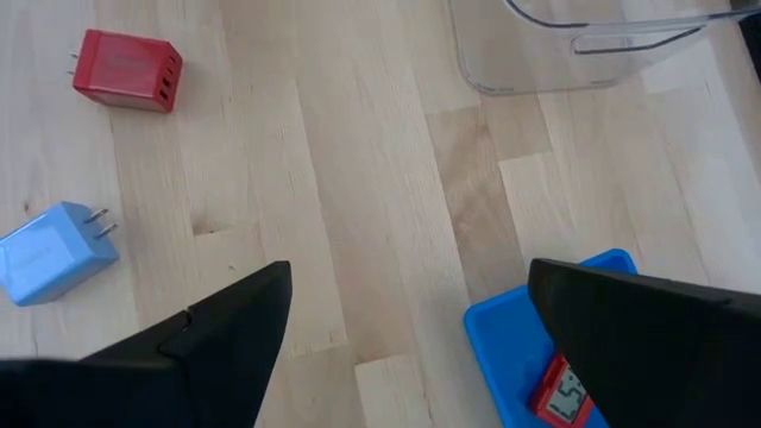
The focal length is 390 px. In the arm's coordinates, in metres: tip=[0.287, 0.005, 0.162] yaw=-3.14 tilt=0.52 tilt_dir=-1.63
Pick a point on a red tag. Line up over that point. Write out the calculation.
Red tag: at (560, 394)
Where the gripper would land: (384, 277)
Offset right in the picture ≈ 0.122 m
Offset up in the picture ≈ -0.080 m
Picture right, in the arm's axes = (cos(yaw), sin(yaw)) = (cos(-3.14), sin(-3.14)) = (-1.000, -0.002)
Picture up, in the arm's axes = (-sin(yaw), cos(yaw)) = (0.002, -1.000)
Move = offset right × picture right + offset up × picture up = 0.122 × (-1.000, -0.002) + (-0.080) × (0.002, -1.000) = (-0.122, 0.080) m
Goal = tip + move = (0.287, 0.005) + (-0.122, 0.080) = (0.165, 0.085) m
Distance to move = √((-0.122)² + 0.080²) = 0.146 m
Already lined up (within 0.02 m)? 0.146 ≥ 0.02, so no
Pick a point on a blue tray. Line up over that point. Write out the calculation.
Blue tray: at (522, 345)
Where the gripper would land: (384, 277)
Offset right in the picture ≈ 0.102 m
Offset up in the picture ≈ -0.049 m
Picture right, in the arm's axes = (cos(yaw), sin(yaw)) = (cos(-3.14), sin(-3.14)) = (-1.000, -0.002)
Picture up, in the arm's axes = (-sin(yaw), cos(yaw)) = (0.002, -1.000)
Move = offset right × picture right + offset up × picture up = 0.102 × (-1.000, -0.002) + (-0.049) × (0.002, -1.000) = (-0.102, 0.049) m
Goal = tip + move = (0.287, 0.005) + (-0.102, 0.049) = (0.185, 0.054) m
Distance to move = √((-0.102)² + 0.049²) = 0.113 m
Already lined up (within 0.02 m)? 0.113 ≥ 0.02, so no
